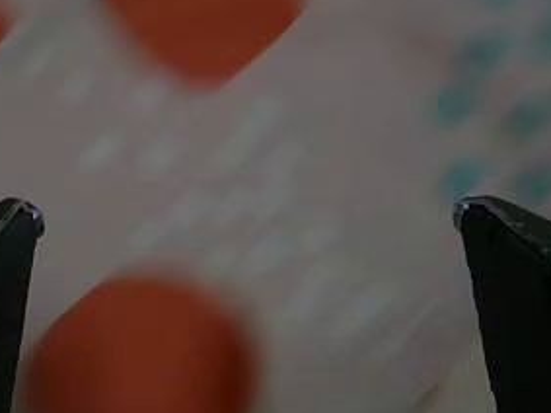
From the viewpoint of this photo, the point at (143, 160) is 22.6 cm away.
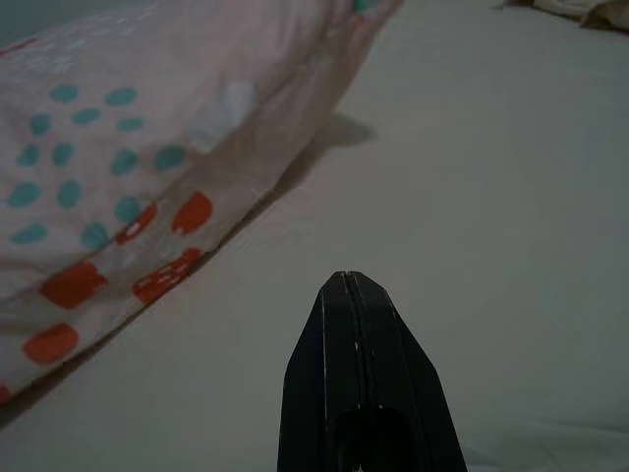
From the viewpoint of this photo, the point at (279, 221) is 31.0 cm away.
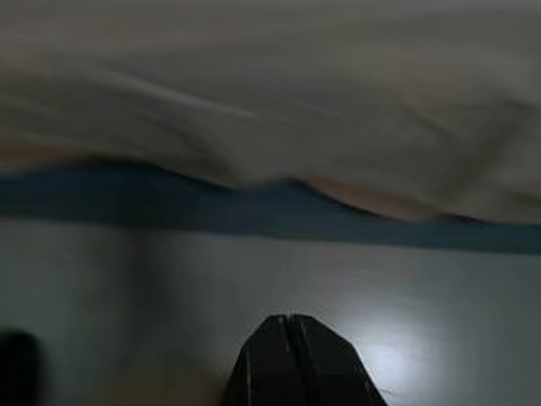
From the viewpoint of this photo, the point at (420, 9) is 24.0 cm away.
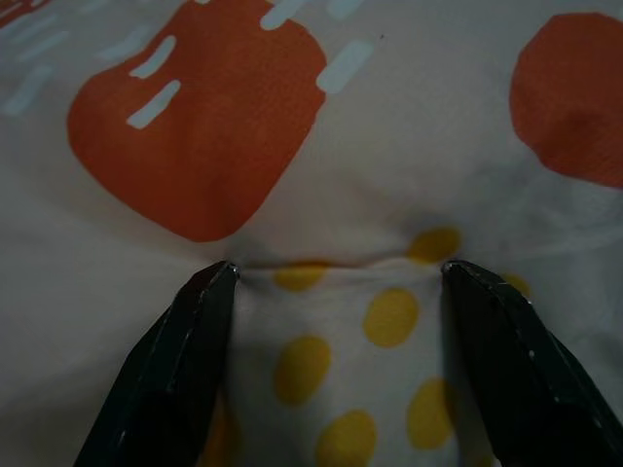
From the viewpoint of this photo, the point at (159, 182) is 10.6 cm away.
